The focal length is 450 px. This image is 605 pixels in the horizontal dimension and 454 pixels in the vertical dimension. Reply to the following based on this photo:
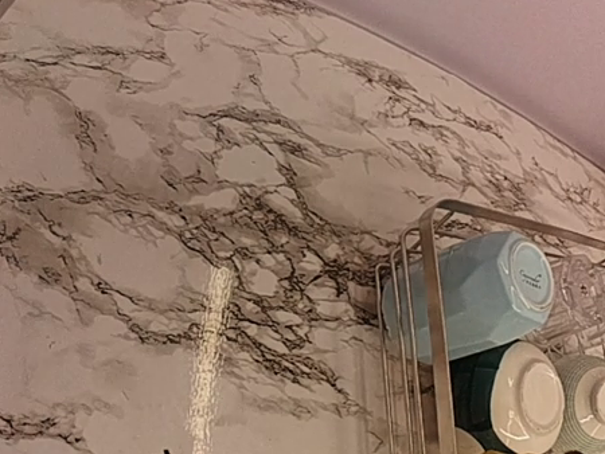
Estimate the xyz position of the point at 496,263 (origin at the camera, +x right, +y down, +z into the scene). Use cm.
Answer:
(11.7, 2.2, 25.5)

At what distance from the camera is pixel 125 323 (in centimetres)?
28.3

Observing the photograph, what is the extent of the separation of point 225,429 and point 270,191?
18.8 cm

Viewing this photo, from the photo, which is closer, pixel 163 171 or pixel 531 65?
pixel 163 171

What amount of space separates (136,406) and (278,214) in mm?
182

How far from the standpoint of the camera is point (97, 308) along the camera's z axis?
0.916 ft

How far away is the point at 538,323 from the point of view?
9.76 inches

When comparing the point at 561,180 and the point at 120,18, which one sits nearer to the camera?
the point at 120,18

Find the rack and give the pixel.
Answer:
(433,363)

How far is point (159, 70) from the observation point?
37.1cm

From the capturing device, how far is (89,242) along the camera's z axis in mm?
293

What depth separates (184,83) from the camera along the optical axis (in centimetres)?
37.5

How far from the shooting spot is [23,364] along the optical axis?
0.245 m

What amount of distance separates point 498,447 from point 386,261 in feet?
0.601

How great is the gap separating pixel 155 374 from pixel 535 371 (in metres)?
0.272

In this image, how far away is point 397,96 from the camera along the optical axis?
0.485 meters

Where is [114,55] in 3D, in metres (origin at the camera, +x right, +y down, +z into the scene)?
(-0.166, -0.149, 0.357)

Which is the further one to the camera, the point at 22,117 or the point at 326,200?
the point at 326,200
